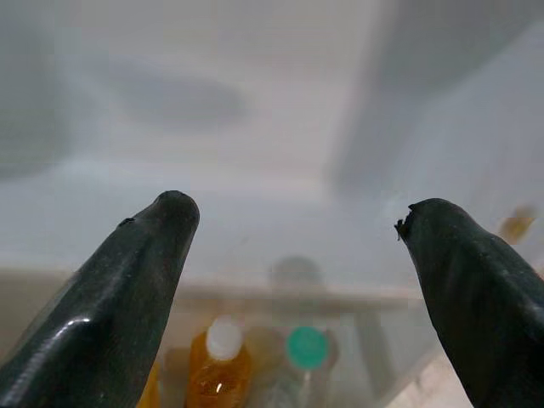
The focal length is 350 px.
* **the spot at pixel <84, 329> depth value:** 0.054 meters
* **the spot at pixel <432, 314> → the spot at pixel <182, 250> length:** 0.065 meters
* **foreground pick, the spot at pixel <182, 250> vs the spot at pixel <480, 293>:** the spot at pixel <480, 293>
